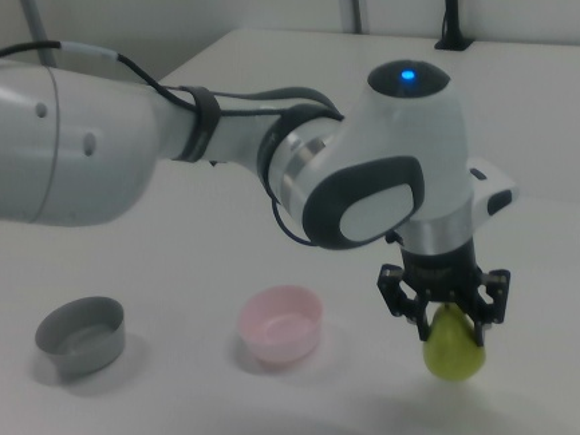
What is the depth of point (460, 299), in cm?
84.6
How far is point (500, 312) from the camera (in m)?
0.854
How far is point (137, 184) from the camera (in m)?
0.575
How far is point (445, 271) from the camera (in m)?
0.798
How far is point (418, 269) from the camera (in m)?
0.804
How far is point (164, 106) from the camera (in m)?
0.648
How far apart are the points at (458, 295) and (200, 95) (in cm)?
33.7
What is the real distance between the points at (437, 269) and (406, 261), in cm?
3.4
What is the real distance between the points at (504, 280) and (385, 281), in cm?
12.5
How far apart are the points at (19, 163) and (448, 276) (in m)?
0.433
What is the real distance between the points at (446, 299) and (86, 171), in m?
0.446
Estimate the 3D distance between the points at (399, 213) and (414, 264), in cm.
12.3
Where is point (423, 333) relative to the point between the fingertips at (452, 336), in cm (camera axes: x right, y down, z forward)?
-3.3, -0.4, -0.6
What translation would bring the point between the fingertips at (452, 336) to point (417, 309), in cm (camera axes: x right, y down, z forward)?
-4.4, -3.6, -4.3
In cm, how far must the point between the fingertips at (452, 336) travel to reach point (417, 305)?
7.7
